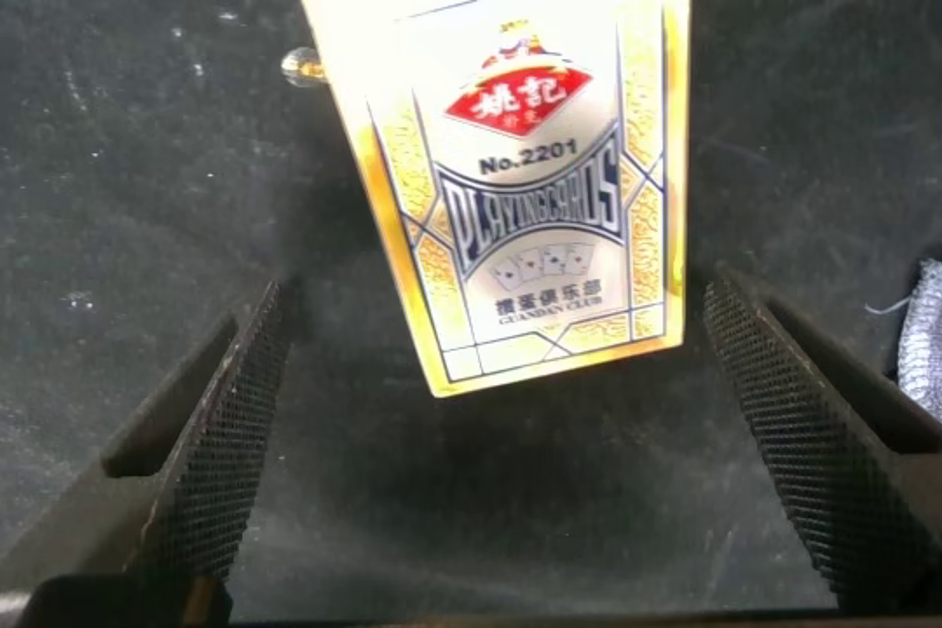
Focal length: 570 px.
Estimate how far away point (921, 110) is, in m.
0.12
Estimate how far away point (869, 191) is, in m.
0.13
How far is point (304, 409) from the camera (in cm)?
15.0
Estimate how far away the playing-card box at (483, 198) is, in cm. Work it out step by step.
Physical span ~ 6.0 cm
Opposite edges: (368, 198), (684, 198)
Span in the image = 684 - 368 = 316 px
Distance = focal length * physical span / span in the image = 570 * 6.0 / 316 = 10.8 cm
